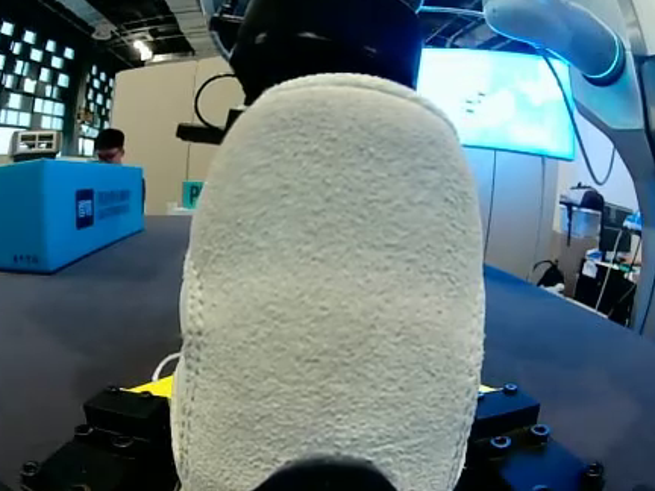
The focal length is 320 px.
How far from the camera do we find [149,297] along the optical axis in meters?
0.267

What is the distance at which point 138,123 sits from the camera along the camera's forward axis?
215.8cm

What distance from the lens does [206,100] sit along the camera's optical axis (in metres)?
2.148

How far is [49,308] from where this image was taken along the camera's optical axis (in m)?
0.203

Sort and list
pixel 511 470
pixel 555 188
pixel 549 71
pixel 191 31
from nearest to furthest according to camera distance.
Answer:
pixel 511 470, pixel 549 71, pixel 555 188, pixel 191 31

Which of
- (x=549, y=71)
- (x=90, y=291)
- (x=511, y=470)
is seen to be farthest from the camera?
(x=549, y=71)

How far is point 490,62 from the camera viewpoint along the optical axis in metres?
1.553

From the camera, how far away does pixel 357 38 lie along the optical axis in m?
0.077

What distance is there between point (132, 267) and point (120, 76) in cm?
272.9

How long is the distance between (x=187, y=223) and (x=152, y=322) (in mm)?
591

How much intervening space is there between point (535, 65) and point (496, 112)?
448mm

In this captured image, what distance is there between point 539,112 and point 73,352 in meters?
2.142

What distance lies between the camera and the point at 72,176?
1.059 ft

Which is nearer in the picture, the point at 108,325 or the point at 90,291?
the point at 108,325

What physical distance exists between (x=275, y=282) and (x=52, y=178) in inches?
15.84

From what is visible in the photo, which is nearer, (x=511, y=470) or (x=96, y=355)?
(x=511, y=470)

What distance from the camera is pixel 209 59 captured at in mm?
2089

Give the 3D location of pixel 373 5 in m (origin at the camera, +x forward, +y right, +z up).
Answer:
(0.076, 0.015, 0.073)

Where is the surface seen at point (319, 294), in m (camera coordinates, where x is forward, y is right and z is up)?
(0.050, -0.001, -0.008)

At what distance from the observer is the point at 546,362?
18.8 cm

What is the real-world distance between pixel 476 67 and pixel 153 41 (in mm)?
5540

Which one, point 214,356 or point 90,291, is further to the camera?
point 90,291

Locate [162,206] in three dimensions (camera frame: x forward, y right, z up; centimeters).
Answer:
(230.6, -130.7, 31.3)
